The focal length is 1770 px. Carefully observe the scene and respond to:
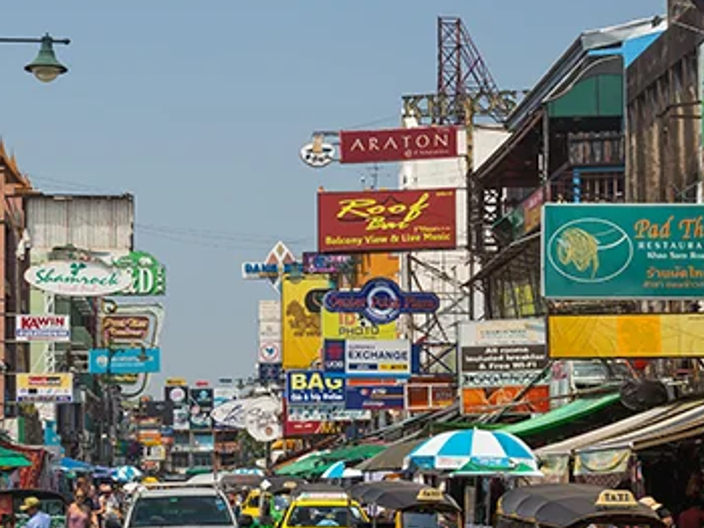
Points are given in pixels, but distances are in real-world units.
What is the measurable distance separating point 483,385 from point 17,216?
38192mm

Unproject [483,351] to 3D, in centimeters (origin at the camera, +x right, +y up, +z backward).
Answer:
(276, -186, -3778)

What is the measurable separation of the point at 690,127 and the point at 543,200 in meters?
12.0

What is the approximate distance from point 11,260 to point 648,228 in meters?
49.9

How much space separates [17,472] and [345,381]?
10309 mm

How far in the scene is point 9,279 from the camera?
71.8 m

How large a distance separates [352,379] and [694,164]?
19147 millimetres

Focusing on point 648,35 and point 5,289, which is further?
point 5,289

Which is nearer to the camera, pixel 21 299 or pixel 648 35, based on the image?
pixel 648 35

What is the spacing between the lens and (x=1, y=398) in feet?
239

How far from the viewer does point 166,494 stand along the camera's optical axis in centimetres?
2792

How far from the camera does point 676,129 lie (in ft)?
105

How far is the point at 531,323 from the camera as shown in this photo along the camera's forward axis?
37.6m

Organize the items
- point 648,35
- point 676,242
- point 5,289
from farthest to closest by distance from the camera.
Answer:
point 5,289, point 648,35, point 676,242

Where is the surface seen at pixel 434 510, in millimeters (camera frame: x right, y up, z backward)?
(1182, -3553, -25496)

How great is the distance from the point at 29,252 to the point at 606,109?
39672 millimetres

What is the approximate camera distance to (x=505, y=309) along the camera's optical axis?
156 feet

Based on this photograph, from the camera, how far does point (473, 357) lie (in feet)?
124

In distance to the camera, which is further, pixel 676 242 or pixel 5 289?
pixel 5 289

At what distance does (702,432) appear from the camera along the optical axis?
2292cm

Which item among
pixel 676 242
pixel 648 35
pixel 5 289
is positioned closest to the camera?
pixel 676 242

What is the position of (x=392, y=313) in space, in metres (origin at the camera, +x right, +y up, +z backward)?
(1.08, -1.34, -48.10)

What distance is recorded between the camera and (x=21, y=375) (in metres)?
61.4
